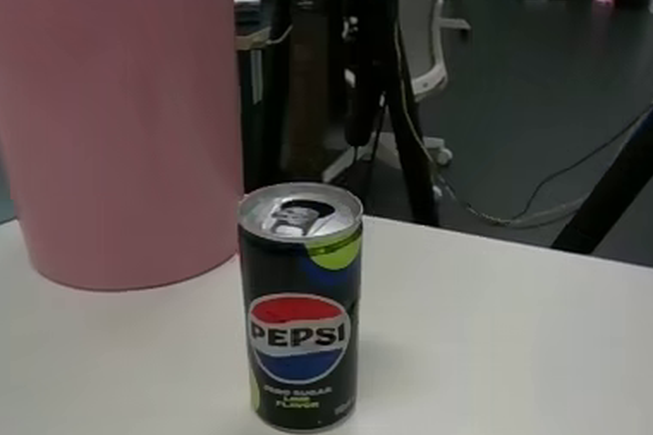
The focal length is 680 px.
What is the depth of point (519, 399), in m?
0.333
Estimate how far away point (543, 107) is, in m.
3.501
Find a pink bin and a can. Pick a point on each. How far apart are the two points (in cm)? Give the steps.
Pink bin: pixel (100, 43), depth ≈ 33.6 cm
Can: pixel (301, 262), depth ≈ 26.3 cm
Gap across the image ≈ 15.4 cm
Depth gap = 33.6 - 26.3 = 7.3 cm
Total distance = √(gap across the image² + depth gap²) = √(15.4² + 7.3²) = 17.0 cm
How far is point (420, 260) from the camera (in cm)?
45.1
